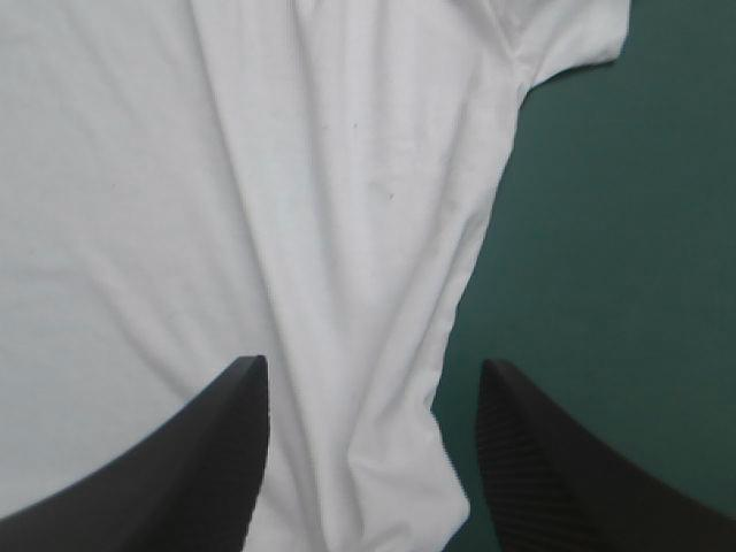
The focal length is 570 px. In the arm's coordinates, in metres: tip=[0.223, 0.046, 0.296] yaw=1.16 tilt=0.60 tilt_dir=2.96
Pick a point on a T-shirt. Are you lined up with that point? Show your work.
T-shirt: at (230, 230)
Where the gripper would land if lowered straight down: (423, 385)
Error right in the picture ≈ -0.120 m
Error up in the picture ≈ 0.092 m
Picture right, in the arm's axes = (cos(yaw), sin(yaw)) = (cos(1.16), sin(1.16)) = (0.399, 0.917)
Picture up, in the arm's axes = (-sin(yaw), cos(yaw)) = (-0.917, 0.399)
Move = error right * picture right + error up * picture up = -0.120 * (0.399, 0.917) + 0.092 * (-0.917, 0.399) = (-0.132, -0.073) m
Target = tip + move = (0.223, 0.046) + (-0.132, -0.073) = (0.091, -0.027) m
Length of the move = sqrt((-0.132)^2 + (-0.073)^2) = 0.151 m
Lined up (within 0.02 m)? 0.151 >= 0.02, so no
